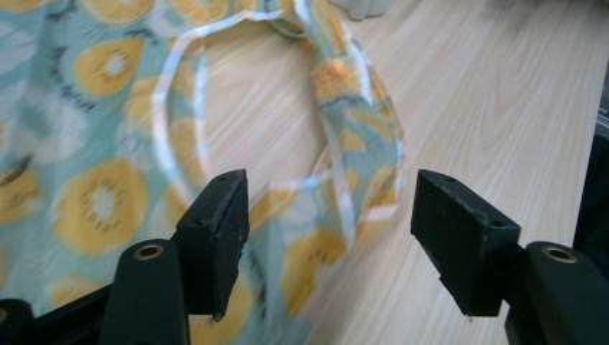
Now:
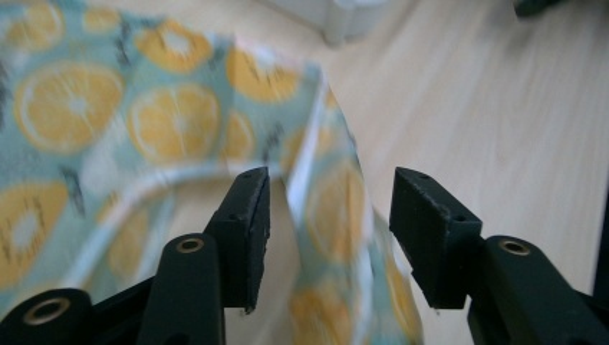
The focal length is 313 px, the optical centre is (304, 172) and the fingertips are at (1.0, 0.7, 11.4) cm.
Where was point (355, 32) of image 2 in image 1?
[376, 12]
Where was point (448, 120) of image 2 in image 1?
[453, 77]
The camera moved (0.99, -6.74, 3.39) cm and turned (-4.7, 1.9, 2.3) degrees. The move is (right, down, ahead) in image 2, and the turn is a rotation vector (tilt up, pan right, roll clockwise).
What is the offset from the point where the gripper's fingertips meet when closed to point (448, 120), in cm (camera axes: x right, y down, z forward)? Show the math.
Same point in image 1: (453, 77)
Lens distortion: small
Without the rotation = (453, 77) rotated by (4.7, -1.9, -2.3) degrees = (440, 44)
Parallax in y = 44 - 120 = -76 px
Pixels from centre = 44 - 172 = -128 px
Depth = (focal length * move down - pixels from centre * move ahead) / parallax = (313 * (-6.74) - (-128) * 3.39) / (-76) = (-2109.62 - (-433.92)) / (-76) = -1675.7 / (-76) = 22.0 cm
Right of the camera = (x - centre x) * depth / focal length = (448 - 304) * 22.0 / 313 = 10.1 cm
Down from the camera = (y - centre y) * depth / focal length = (120 - 172) * 22.0 / 313 = -3.7 cm
From the fingertips = (right, down, depth) - fingertips = (10.1, -3.7, 22.0) - (1.0, 0.7, 11.4) = (9.1, -4.4, 10.6) cm
Would the fingertips close on that exact spot? no
